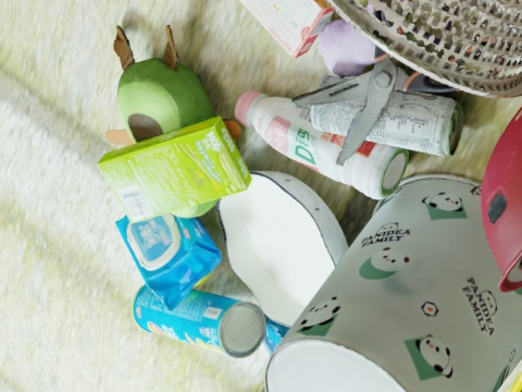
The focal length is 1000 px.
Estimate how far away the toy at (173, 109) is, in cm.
115.9
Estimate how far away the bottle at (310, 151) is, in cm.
106.9
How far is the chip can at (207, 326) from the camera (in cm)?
127.7
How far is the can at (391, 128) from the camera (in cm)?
99.8
